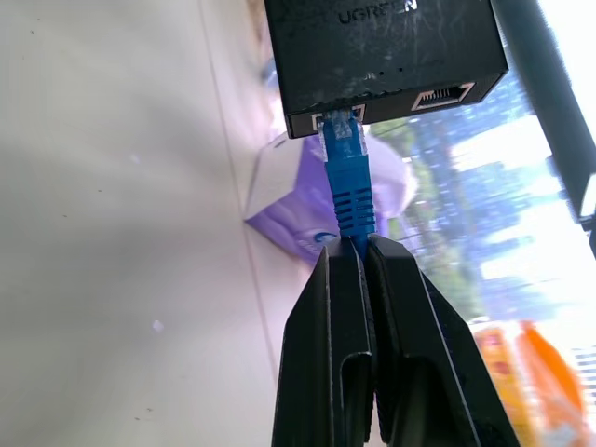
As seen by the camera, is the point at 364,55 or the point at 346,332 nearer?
the point at 346,332

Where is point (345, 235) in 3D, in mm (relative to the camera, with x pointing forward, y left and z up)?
(92, -13, -3)

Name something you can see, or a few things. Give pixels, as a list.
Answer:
- blue Ethernet cable (346, 186)

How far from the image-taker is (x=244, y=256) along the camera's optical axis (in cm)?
33.6

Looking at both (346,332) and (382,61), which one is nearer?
(346,332)

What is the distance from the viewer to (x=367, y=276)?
0.273 feet

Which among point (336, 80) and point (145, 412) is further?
point (145, 412)

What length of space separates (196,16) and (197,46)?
49mm

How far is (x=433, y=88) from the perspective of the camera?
86 mm

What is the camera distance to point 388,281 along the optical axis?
0.07 meters

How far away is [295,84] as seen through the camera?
8.8 cm

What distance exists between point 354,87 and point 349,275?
1.77 inches

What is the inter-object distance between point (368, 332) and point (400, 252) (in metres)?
0.02

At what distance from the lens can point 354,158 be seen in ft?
0.29

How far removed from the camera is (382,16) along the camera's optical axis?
0.09 m

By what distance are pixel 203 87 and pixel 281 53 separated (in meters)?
0.31

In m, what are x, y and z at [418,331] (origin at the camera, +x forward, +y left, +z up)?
(0.061, -0.021, -0.018)

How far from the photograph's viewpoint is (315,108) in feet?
0.29
